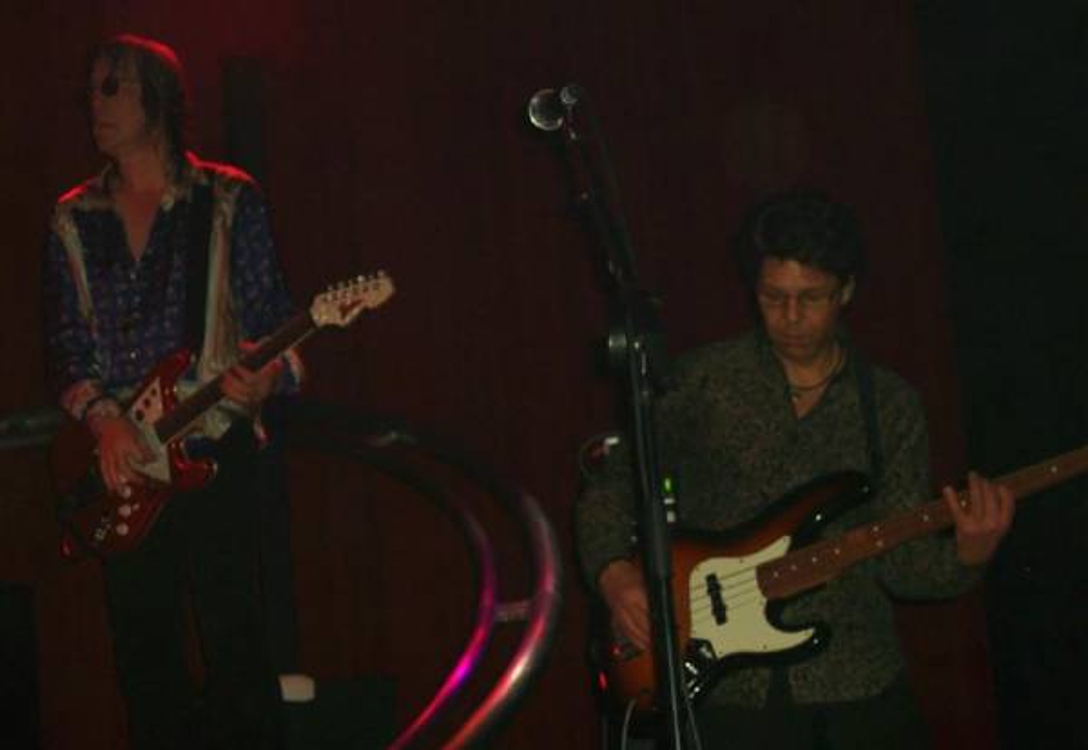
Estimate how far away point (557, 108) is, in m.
2.15
